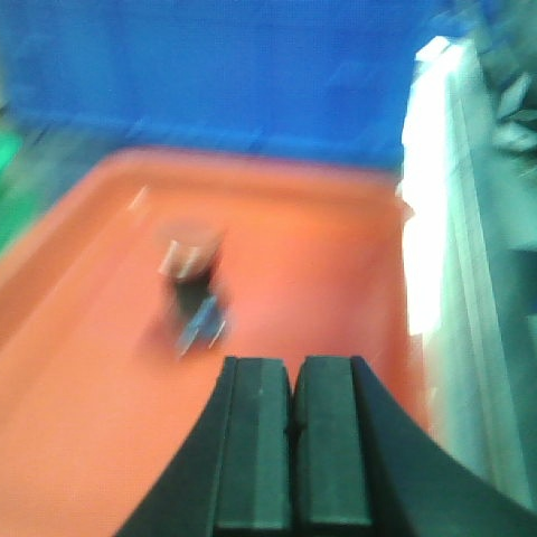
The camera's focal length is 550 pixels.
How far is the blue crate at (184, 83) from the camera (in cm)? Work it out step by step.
Physical span ≈ 39.4 cm
Opposite edges: (6, 83), (410, 83)
Apparent span = 410 - 6 = 404 px
Depth = focal length · physical span / apparent span = 550 · 39.4 / 404 = 53.6 cm
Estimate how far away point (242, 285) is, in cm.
37.1
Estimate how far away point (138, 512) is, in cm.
6.9
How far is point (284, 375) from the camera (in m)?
0.10
